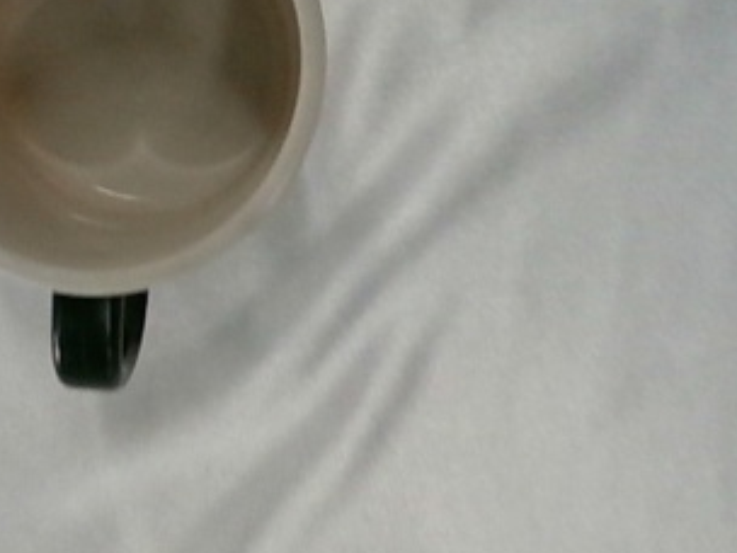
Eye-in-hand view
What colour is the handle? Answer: The handle is black.
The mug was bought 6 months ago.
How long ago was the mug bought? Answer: 6 months ago
Give me the depth of the cloth near (663, 163). Use cm. Answer: 28.1
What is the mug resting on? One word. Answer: Cloth
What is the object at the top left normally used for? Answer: Drinking hot drinks
